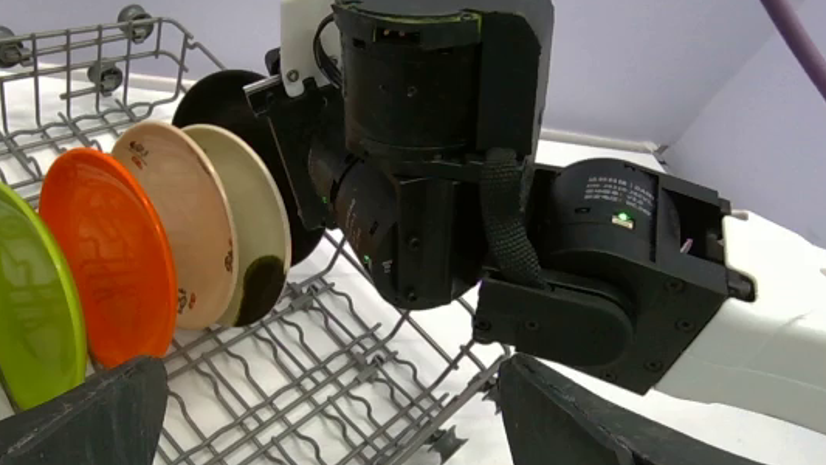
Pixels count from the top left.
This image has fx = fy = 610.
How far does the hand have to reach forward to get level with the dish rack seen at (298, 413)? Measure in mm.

141

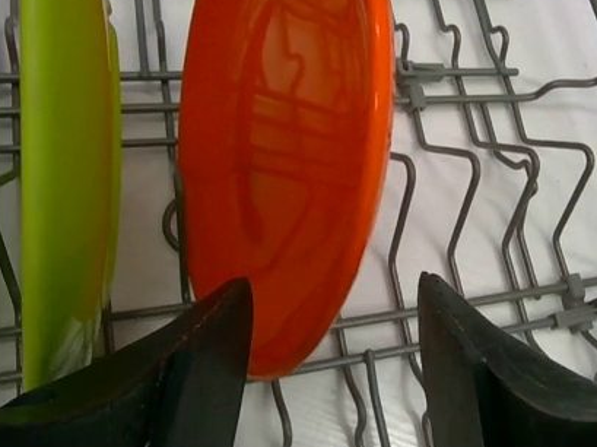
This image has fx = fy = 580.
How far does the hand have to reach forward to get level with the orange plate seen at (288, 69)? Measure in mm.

50

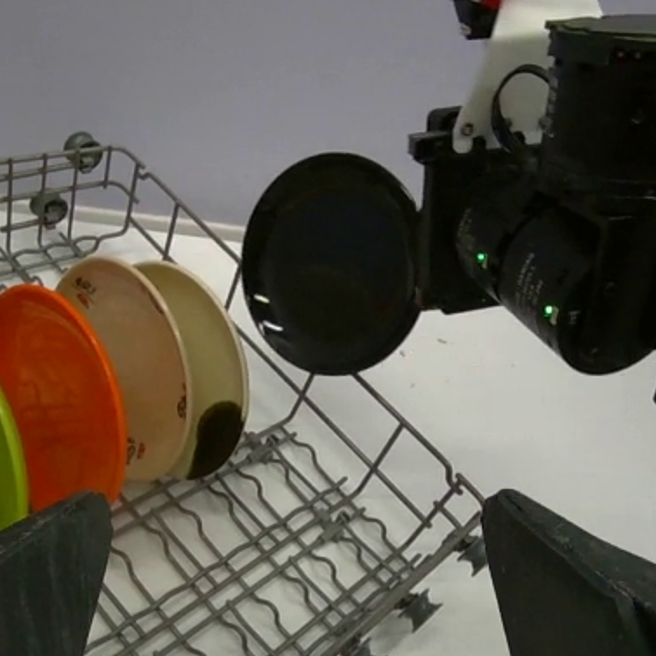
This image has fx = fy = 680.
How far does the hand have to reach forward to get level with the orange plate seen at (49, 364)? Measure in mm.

202

